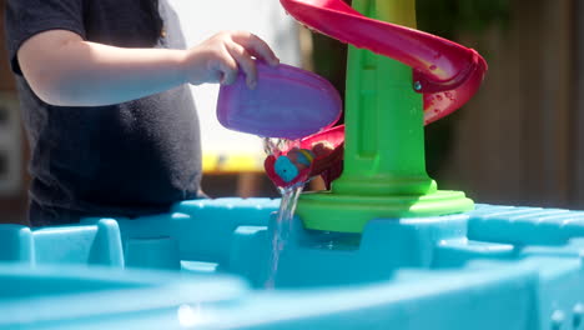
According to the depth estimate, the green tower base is 125 cm from the camera.
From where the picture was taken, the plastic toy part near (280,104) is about 127 cm away.
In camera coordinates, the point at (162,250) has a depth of 140 cm.
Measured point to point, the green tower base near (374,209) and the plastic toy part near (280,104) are 15 cm apart.
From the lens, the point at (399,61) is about 129 cm away.
